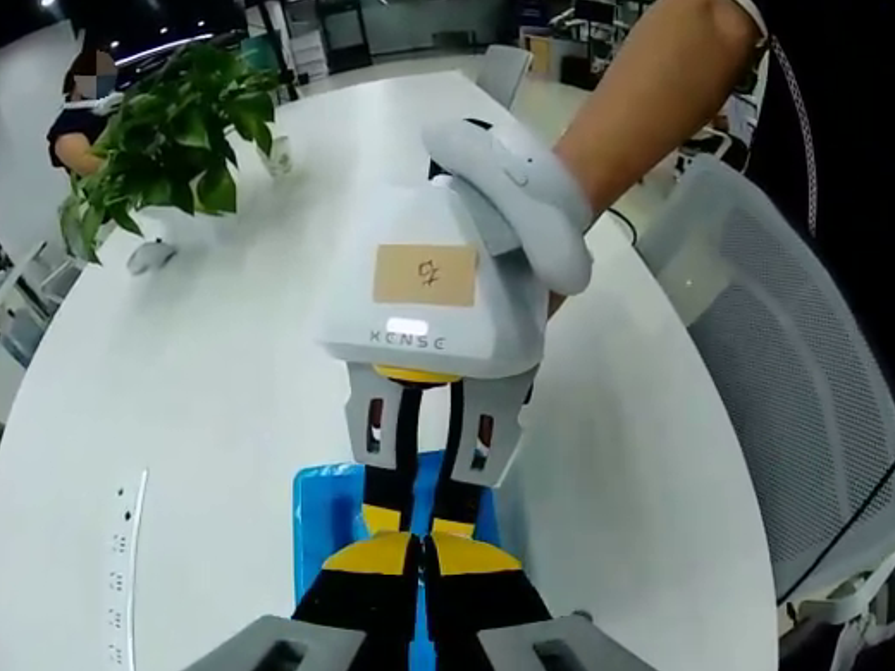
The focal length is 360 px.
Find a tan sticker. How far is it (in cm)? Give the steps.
Pixel: (417, 274)
Edges: (376, 273), (474, 276)
Apparent size = sqrt((474 - 376)**2 + (276 - 273)**2) = 98 px
Physical size ~ 2.5 cm
Distance from the camera = focal length * physical size / apparent size = 360 * 2.5 / 98 = 9.2 cm
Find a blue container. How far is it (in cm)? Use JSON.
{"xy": [329, 523], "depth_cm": 23.7}
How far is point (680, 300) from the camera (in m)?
0.365
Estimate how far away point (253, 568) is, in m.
0.231
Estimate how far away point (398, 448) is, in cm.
16.8
